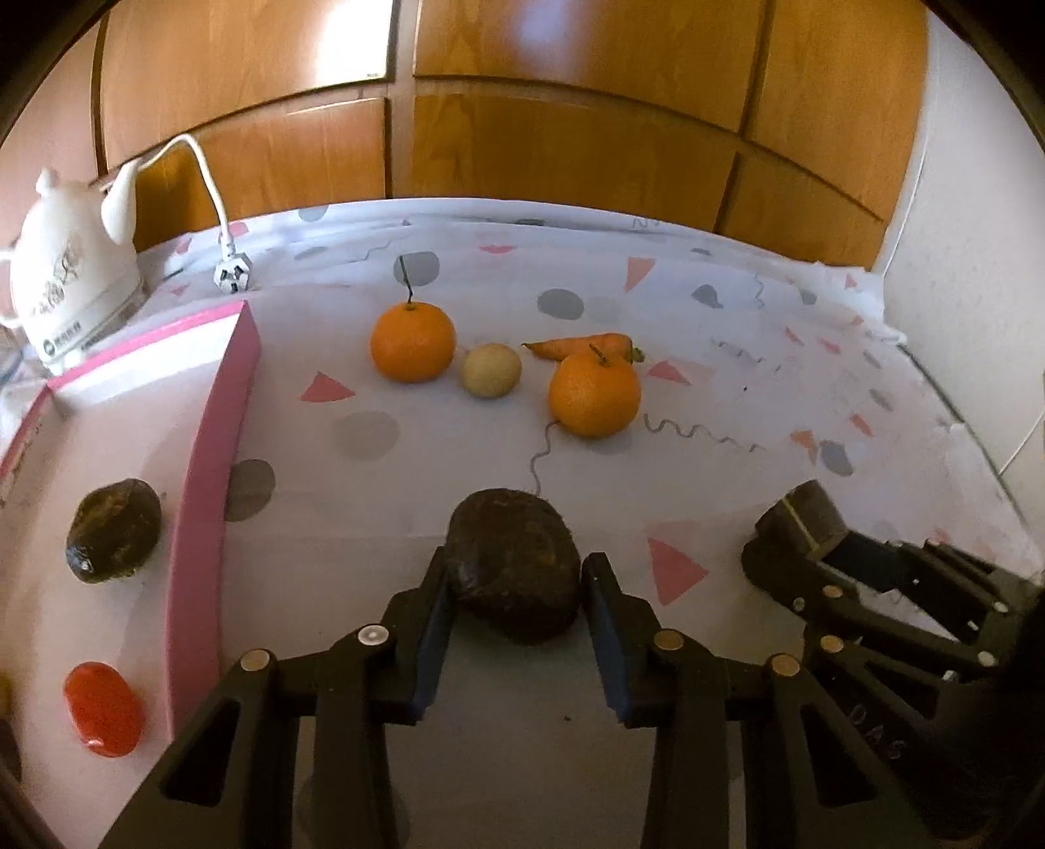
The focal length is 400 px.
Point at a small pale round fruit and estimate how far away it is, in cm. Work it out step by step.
Pixel: (492, 369)
Edge pixels: (459, 371), (522, 371)
Apparent span = 522 - 459 = 63 px
Physical span ≈ 2.8 cm
Distance from the camera = focal length × physical span / apparent span = 400 × 2.8 / 63 = 17.8 cm
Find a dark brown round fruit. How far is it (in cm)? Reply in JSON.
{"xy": [514, 562], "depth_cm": 9.3}
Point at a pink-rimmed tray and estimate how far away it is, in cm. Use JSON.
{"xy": [216, 418], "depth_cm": 11.8}
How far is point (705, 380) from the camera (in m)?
0.216
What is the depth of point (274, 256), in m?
0.284
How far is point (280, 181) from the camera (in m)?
0.282
